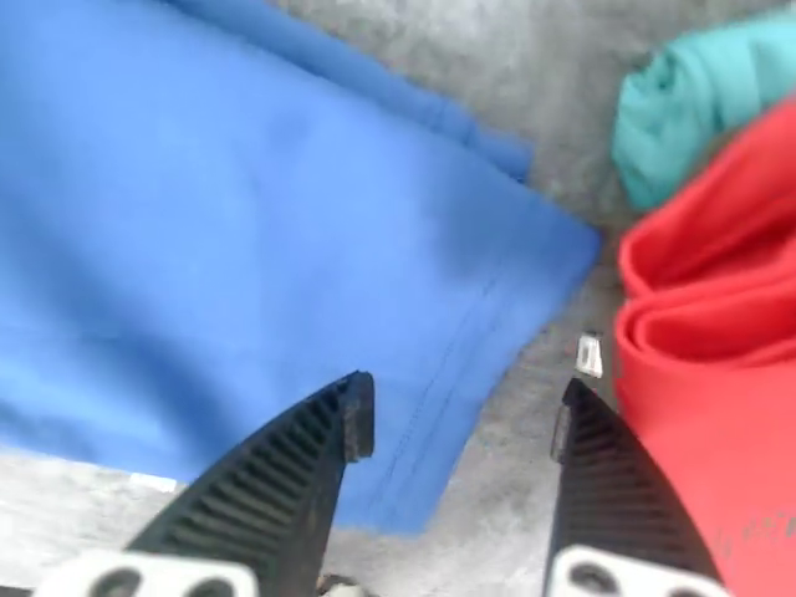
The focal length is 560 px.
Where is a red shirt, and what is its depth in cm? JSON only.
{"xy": [709, 374], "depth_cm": 8.9}
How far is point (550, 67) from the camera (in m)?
0.146
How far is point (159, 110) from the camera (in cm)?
15.5
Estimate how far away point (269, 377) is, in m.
0.204
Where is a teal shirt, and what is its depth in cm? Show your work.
Position in the image: (697, 101)
Edge pixels: (662, 48), (730, 129)
Size in the image = √((730 − 662)² + (129 − 48)²) = 106 px
Real size ≈ 2.5 cm
Distance = focal length × real size / size in the image = 560 × 2.5 / 106 = 13.2 cm
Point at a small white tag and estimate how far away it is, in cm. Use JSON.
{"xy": [591, 356], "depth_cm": 18.9}
